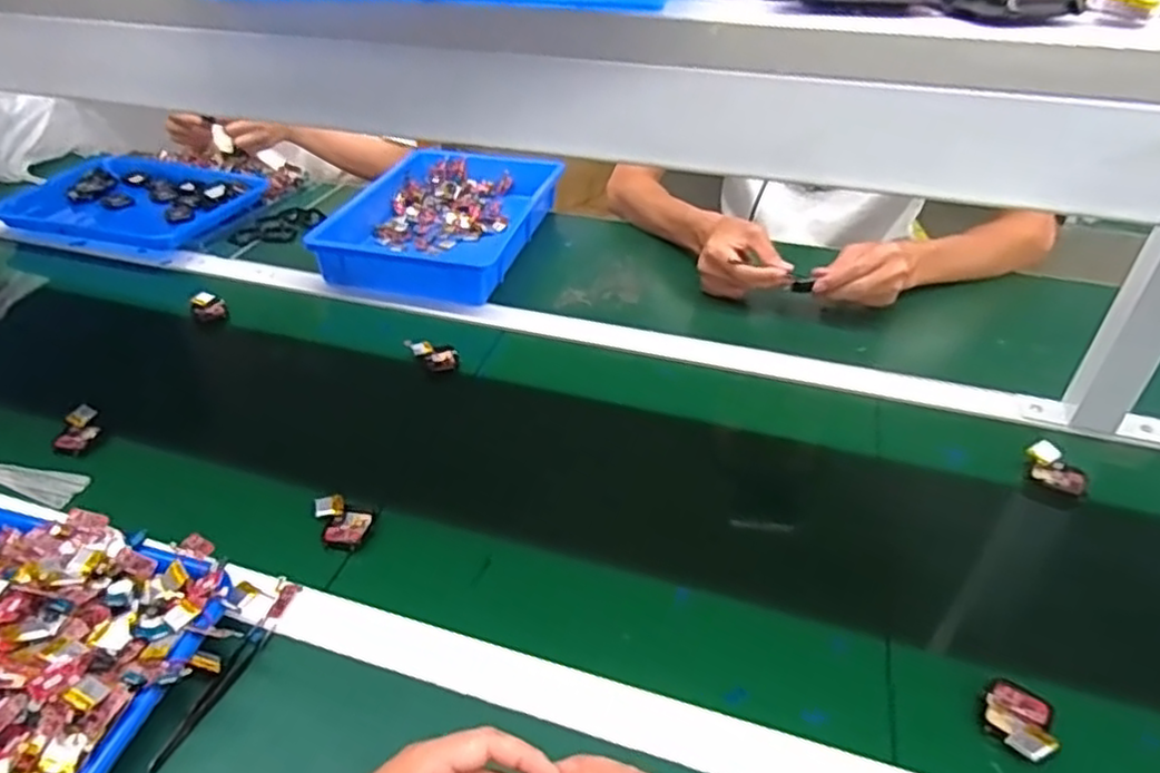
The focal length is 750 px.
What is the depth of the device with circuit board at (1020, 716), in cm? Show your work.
Endpoints: (984, 692), (1059, 749)
Actual span ≈ 6.1 cm
Apparent span = √((1059 - 984)² + (749 - 692)²) = 94 px
Depth = focal length · actual span / apparent span = 750 · 6.1 / 94 = 48.7 cm
